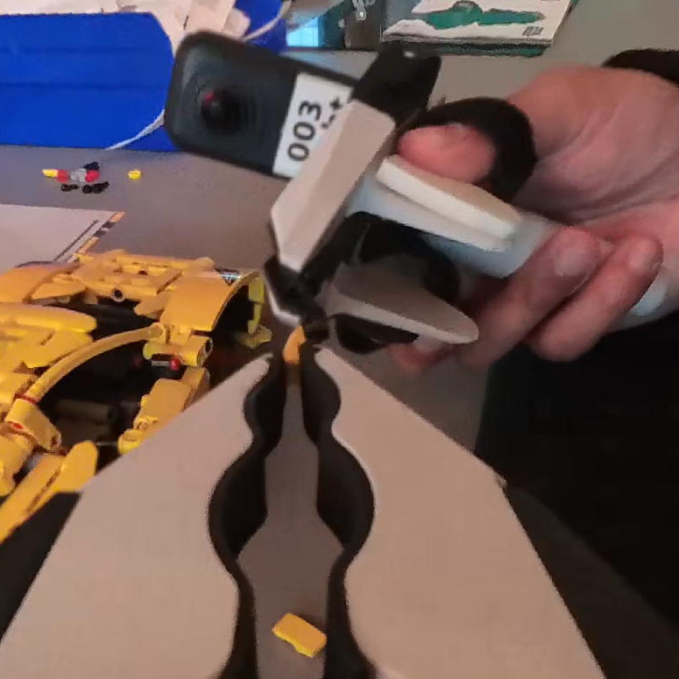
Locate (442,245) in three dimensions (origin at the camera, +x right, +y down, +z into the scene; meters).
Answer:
(0.033, -0.028, 0.237)

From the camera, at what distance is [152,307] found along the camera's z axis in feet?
0.992

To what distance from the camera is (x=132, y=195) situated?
1.686ft

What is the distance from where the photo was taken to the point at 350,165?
0.178 meters

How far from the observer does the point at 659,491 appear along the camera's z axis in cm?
23.1

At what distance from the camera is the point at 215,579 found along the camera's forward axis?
3.07 inches

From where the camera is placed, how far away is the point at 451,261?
24.5 cm

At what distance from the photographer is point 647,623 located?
76 mm

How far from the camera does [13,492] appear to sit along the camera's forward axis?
0.691 feet

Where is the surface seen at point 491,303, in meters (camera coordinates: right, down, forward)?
(0.050, -0.010, 0.244)

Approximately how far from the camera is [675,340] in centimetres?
29.6
